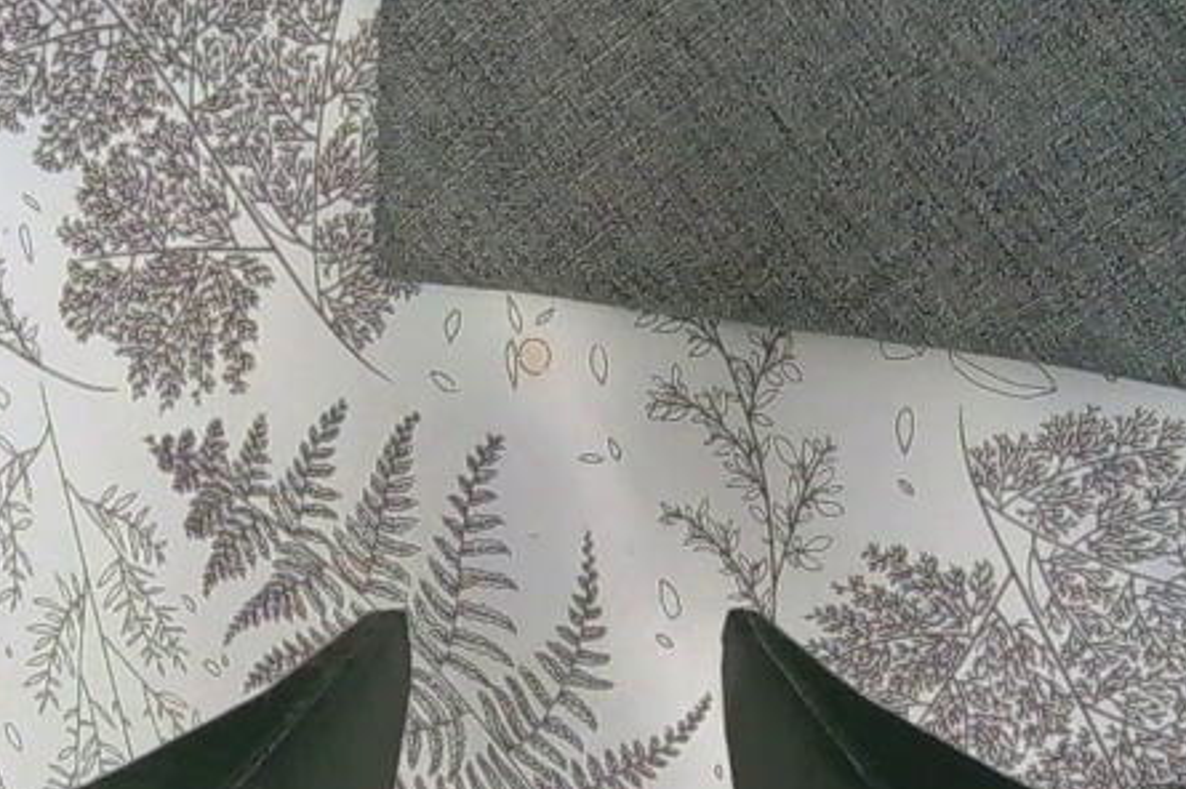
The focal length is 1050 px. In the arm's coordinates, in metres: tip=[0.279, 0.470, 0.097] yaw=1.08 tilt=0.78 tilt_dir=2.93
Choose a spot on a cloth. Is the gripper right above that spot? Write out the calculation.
Cloth: at (1054, 107)
Where the gripper would land: (662, 543)
Gap right in the image ≈ 0.071 m
Gap up in the image ≈ 0.082 m
Image right, in the arm's axes = (cos(yaw), sin(yaw)) = (cos(1.08), sin(1.08)) = (0.471, 0.882)
Image up, in the arm's axes = (-sin(yaw), cos(yaw)) = (-0.882, 0.471)
Move = gap right * image right + gap up * image up = 0.071 * (0.471, 0.882) + 0.082 * (-0.882, 0.471) = (-0.039, 0.101) m
New position = tip + move = (0.279, 0.470) + (-0.039, 0.101) = (0.240, 0.571) m
Length of the move = sqrt((-0.039)^2 + 0.101^2) = 0.108 m
Lined up (within 0.02 m)? 0.108 >= 0.02, so no
